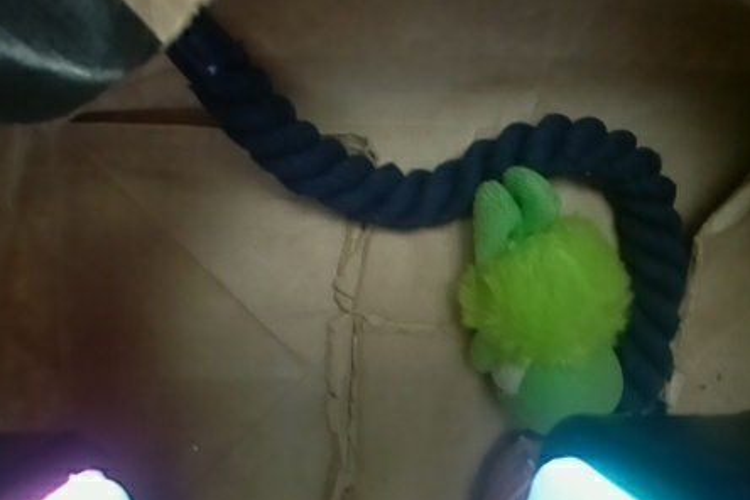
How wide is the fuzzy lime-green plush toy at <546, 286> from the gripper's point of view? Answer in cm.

4.6 cm.

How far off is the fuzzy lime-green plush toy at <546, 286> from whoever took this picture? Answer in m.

0.144 m.

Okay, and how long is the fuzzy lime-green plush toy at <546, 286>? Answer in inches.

2.6 in.

